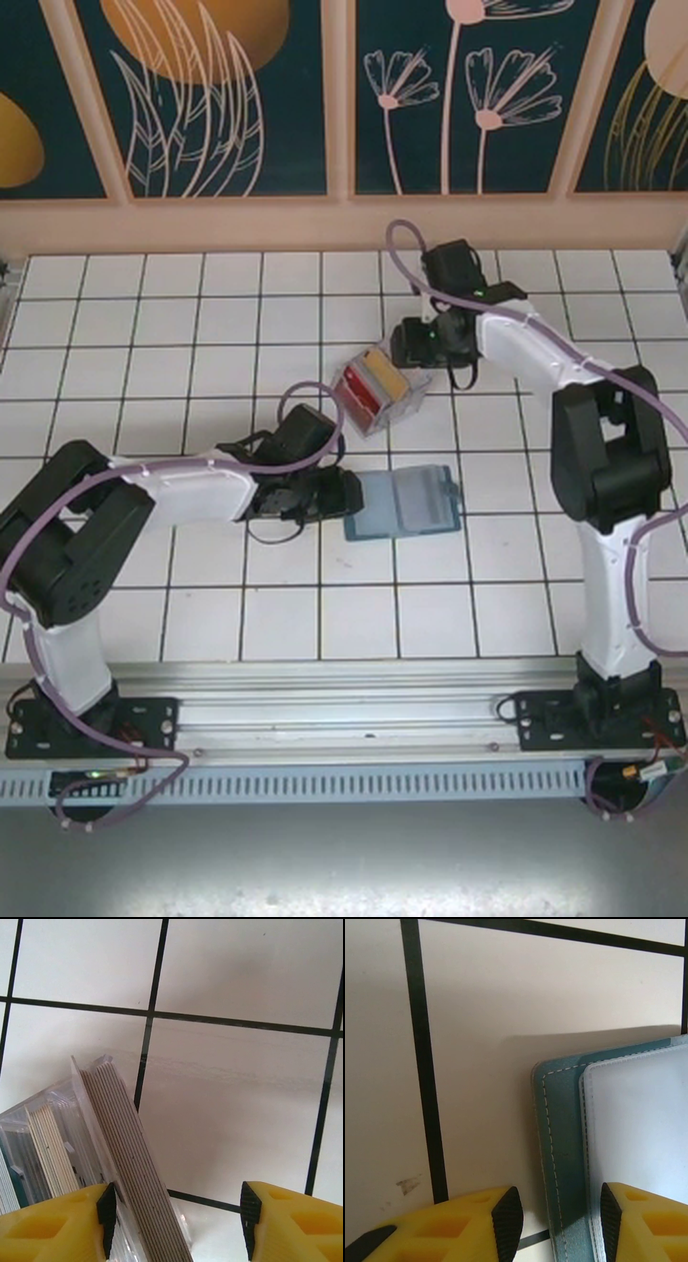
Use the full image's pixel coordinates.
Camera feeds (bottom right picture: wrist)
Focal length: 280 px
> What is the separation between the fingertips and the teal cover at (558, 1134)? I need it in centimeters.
2.2
